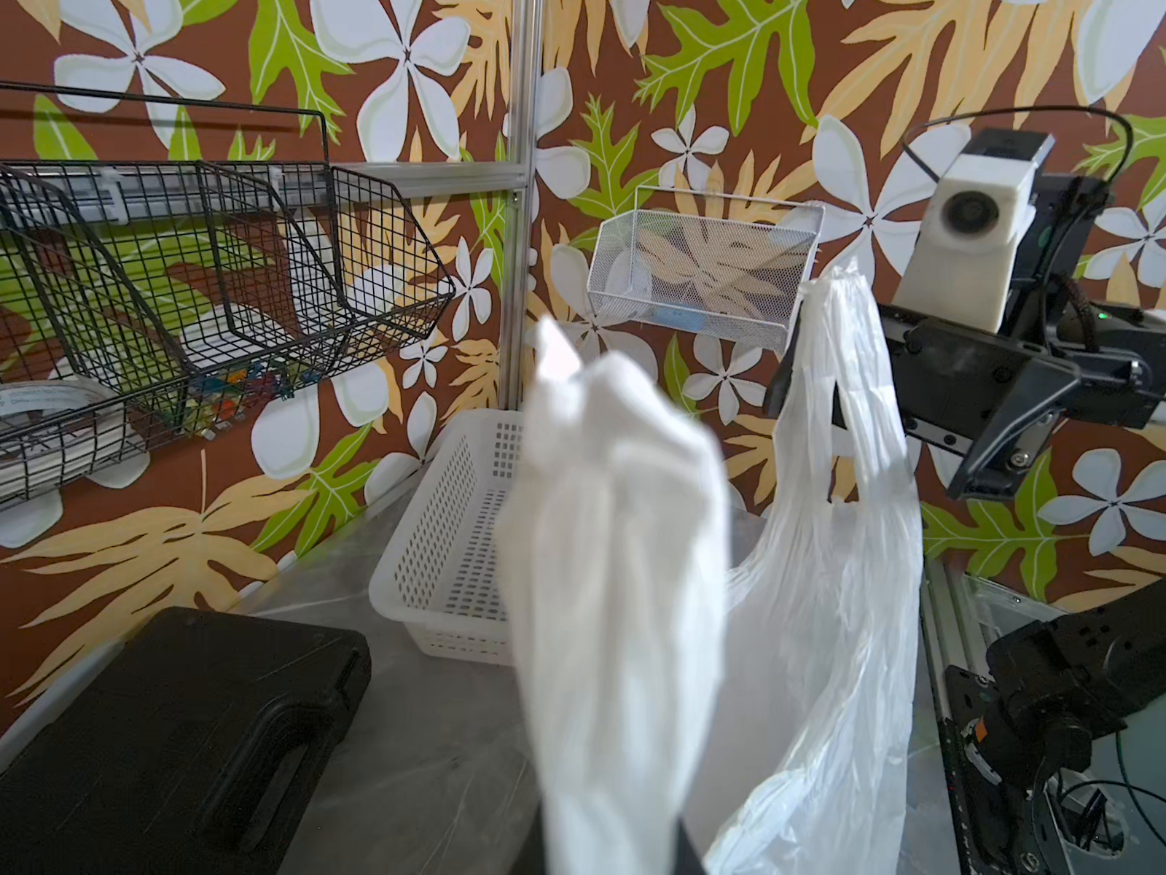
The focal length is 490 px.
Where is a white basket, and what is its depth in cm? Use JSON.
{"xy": [432, 588], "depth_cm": 54.4}
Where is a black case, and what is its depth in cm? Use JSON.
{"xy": [170, 776], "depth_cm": 33.7}
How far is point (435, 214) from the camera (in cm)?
64.7
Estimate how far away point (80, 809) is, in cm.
31.6
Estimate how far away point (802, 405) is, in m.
0.22
